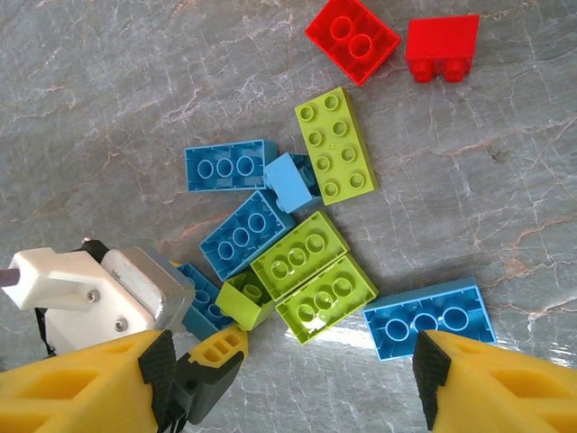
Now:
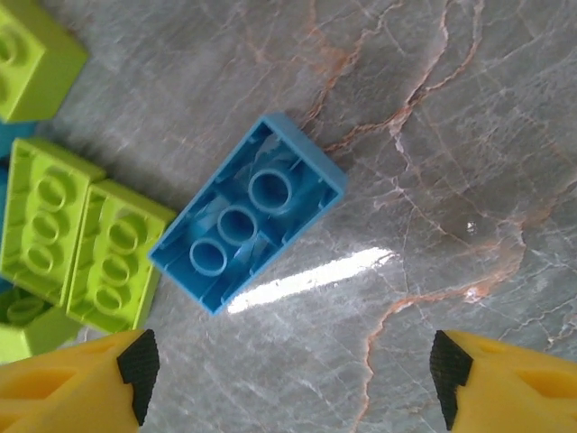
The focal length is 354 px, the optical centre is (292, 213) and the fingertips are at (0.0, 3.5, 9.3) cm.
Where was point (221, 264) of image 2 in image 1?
[404, 337]
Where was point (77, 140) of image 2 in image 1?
[340, 221]
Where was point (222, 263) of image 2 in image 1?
[405, 336]
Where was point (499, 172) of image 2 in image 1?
out of view
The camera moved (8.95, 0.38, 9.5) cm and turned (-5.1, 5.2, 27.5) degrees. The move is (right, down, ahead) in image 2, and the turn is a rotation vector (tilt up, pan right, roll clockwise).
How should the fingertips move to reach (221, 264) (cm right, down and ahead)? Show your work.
In image 1: (404, 337)
Lens distortion: small
Corrected for the turn = (404, 337) rotated by (5.1, -5.2, -27.5) degrees = (404, 246)
Parallax in x = 404 − 221 = 183 px
Pixels from centre = 404 − 292 = 112 px
Depth = (focal length × move right − pixels from centre × move ahead) / parallax = (354 × 8.95 − 112 × 9.5) / 183 = (3168.3 − 1064) / 183 = 2104.3 / 183 = 11.5 cm
Right of the camera = (x − centre x) × depth / focal length = (221 − 292) × 11.5 / 354 = -2.3 cm
Down from the camera = (y − centre y) × depth / focal length = (264 − 213) × 11.5 / 354 = 1.7 cm
Offset = (right, down, depth) − fingertips = (-2.3, 1.7, 11.5) − (0.0, 3.5, 9.3) = (-2.3, -1.8, 2.2) cm
Between the fingers? no
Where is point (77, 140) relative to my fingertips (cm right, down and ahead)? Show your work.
In image 1: (340, 221)
Lens distortion: small
Corrected for the turn = (340, 221) rotated by (5.1, -5.2, -27.5) degrees = (300, 175)
Parallax in x = 300 − 77 = 223 px
Pixels from centre = 300 − 292 = 8 px
Depth = (focal length × move right − pixels from centre × move ahead) / parallax = (354 × 8.95 − 8 × 9.5) / 223 = (3168.3 − 76) / 223 = 3092.3 / 223 = 13.9 cm
Right of the camera ≈ -8.6 cm
Down from the camera ≈ -2.9 cm
Offset = (right, down, depth) − fingertips = (-8.6, -2.9, 13.9) − (0.0, 3.5, 9.3) = (-8.6, -6.4, 4.6) cm
Between the fingers? no
